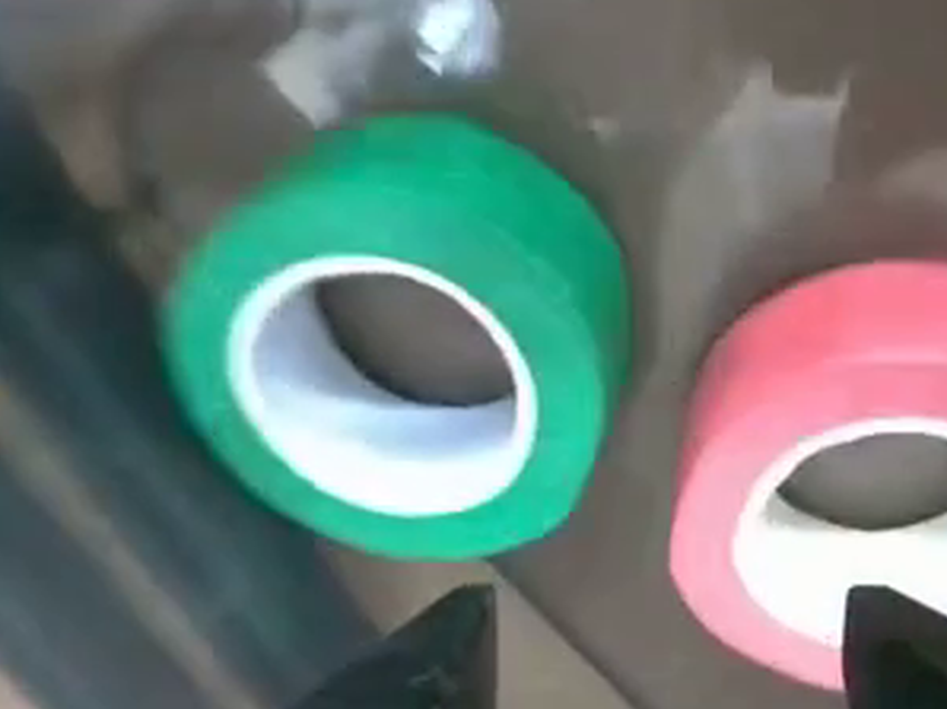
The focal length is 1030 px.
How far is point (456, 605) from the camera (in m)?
0.095
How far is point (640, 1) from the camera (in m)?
0.134
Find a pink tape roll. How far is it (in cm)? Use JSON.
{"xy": [904, 348], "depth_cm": 13.0}
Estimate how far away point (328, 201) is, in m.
0.129
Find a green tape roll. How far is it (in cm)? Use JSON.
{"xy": [411, 198], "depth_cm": 12.8}
